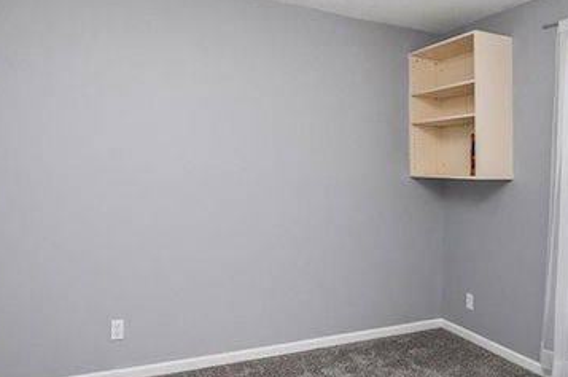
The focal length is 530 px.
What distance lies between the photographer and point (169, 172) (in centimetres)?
350

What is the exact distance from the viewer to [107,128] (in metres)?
3.35

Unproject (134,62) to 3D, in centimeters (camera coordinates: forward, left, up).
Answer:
(340, 90, 78)

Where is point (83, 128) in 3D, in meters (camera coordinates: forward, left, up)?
(3.30, 1.15, 0.36)

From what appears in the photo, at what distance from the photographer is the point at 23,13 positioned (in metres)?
3.16

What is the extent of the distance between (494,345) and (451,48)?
2.24 m

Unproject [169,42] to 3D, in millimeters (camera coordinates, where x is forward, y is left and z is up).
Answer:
(3480, 710, 933)

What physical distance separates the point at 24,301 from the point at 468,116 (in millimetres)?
2945

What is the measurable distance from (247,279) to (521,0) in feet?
8.81

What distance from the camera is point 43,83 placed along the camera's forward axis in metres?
3.21

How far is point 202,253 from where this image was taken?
3.61 m

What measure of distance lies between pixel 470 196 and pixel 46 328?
9.79 ft

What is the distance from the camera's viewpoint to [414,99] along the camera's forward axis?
13.8 ft

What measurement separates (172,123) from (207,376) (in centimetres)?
161

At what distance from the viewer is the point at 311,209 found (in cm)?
392

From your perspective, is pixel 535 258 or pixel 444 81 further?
pixel 444 81

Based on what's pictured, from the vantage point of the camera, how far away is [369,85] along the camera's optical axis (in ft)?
13.4

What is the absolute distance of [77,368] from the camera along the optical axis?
335 cm

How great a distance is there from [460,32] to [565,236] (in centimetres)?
193

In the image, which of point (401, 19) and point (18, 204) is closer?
point (18, 204)
